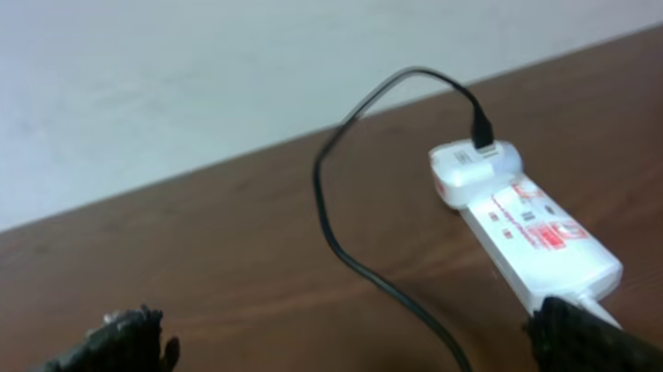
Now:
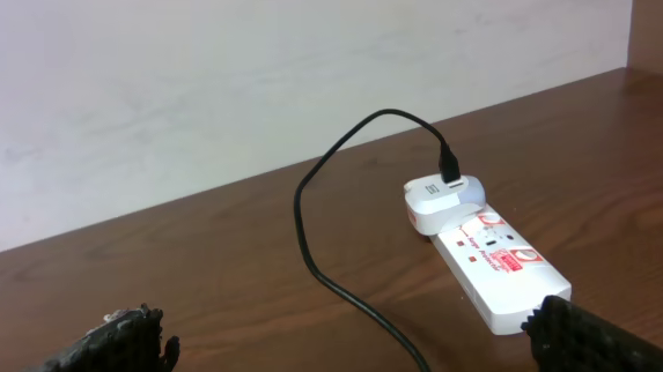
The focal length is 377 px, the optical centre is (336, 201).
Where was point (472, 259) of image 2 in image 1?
[508, 235]
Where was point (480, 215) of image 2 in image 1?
[515, 185]
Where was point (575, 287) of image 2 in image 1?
[627, 266]
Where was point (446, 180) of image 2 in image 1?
[477, 146]
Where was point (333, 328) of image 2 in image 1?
[356, 306]
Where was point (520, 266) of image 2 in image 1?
[562, 243]
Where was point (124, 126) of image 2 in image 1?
[134, 94]
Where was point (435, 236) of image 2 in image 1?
[466, 209]
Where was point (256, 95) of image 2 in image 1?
[270, 58]
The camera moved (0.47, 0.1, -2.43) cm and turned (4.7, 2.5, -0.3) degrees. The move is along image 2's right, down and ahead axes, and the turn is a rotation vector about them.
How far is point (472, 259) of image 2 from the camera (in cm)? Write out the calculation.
Match in image 1: (508, 235)
Lens distortion: small
With the camera's turn undone = (508, 235) rotated by (-4.7, -2.5, 0.3) degrees = (490, 266)
Shift in x = 490 - 472 = 18 px
Pixels from centre = 490 - 336 = 154 px
Depth = (focal length × move right - pixels from centre × move ahead) / shift = (377 × 0.47 - 154 × (-2.43)) / 18 = (177.19 - (-374.22)) / 18 = 551.41 / 18 = 30.6 cm
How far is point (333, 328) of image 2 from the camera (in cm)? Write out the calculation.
Match in image 1: (356, 306)
Lens distortion: small
With the camera's turn undone = (356, 306) rotated by (-4.7, -2.5, 0.3) degrees = (339, 340)
Shift in y = 340 - 328 = 12 px
Pixels from centre = 340 - 201 = 139 px
Depth = (focal length × move down - pixels from centre × move ahead) / shift = (377 × 0.1 - 139 × (-2.43)) / 12 = (37.7 - (-337.77)) / 12 = 375.47 / 12 = 31.3 cm
